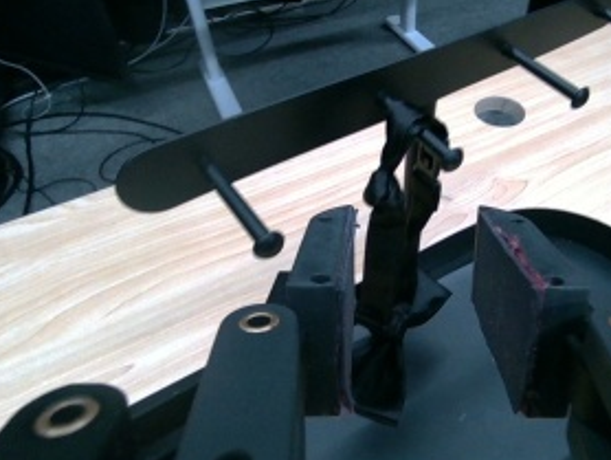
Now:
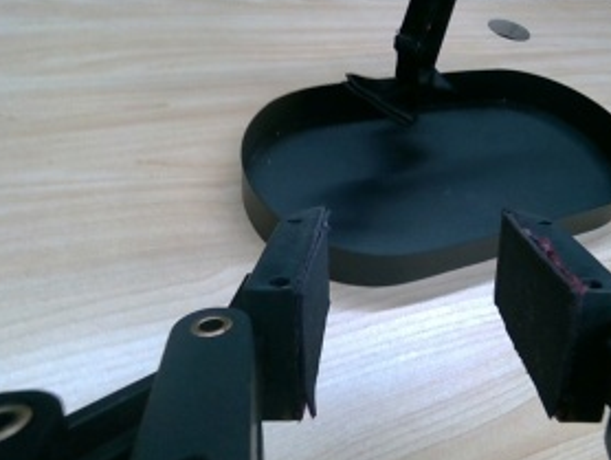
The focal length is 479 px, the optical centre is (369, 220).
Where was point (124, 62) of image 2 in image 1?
[81, 312]
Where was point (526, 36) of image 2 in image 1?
[520, 114]
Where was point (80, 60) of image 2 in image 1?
[34, 324]
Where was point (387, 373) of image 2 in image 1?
out of view
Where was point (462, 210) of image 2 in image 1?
[484, 440]
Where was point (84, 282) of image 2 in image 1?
out of view
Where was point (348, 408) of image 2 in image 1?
out of view
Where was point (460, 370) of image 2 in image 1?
out of view
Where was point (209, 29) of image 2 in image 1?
[168, 228]
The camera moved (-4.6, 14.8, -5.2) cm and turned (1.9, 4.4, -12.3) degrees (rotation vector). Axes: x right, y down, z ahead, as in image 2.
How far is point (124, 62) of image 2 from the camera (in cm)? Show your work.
In image 1: (81, 312)
Lens distortion: small
Without the rotation = (81, 312) rotated by (-1.9, -4.4, 12.3) degrees = (11, 262)
Parallax in y = 262 - 62 = 200 px
Pixels from centre = 262 - 220 = 42 px
Depth = (focal length * move down - pixels from centre * move ahead) / parallax = (479 * 14.8 - 42 * (-5.2)) / 200 = (7089.2 - (-218.4)) / 200 = 7307.6 / 200 = 36.5 cm
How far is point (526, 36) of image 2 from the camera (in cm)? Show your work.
In image 1: (520, 114)
Lens distortion: small
Without the rotation = (520, 114) rotated by (-1.9, -4.4, 12.3) degrees = (497, 162)
Parallax in y = 162 - 36 = 126 px
Pixels from centre = 162 - 220 = -58 px
Depth = (focal length * move down - pixels from centre * move ahead) / parallax = (479 * 14.8 - (-58) * (-5.2)) / 126 = (7089.2 - 301.6) / 126 = 6787.6 / 126 = 53.9 cm
